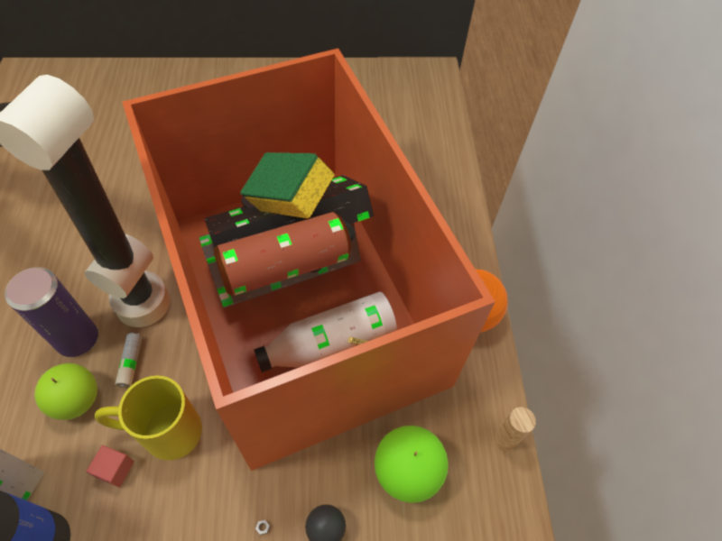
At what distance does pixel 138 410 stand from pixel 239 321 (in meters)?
0.17

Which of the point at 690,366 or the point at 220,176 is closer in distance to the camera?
the point at 690,366

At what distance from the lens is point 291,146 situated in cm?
79.3

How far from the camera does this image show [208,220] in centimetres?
67.6

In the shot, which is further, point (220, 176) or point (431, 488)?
point (220, 176)

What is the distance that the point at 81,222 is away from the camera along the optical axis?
560 millimetres

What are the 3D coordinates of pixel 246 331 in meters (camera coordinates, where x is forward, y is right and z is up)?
(0.735, -0.146, -0.078)

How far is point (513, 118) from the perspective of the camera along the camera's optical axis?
2.16m

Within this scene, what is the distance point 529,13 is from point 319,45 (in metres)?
1.86

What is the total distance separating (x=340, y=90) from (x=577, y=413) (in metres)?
0.70

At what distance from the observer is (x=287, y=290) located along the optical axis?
0.77 metres

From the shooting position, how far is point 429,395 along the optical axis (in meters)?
0.69

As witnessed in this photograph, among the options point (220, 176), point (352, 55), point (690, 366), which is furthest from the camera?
point (352, 55)

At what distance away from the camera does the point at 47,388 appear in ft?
2.07

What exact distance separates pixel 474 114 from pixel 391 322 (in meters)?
1.66

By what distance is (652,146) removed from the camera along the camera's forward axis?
0.77 m

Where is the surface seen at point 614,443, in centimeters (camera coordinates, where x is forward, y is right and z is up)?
(89.1, 39.3, -26.9)
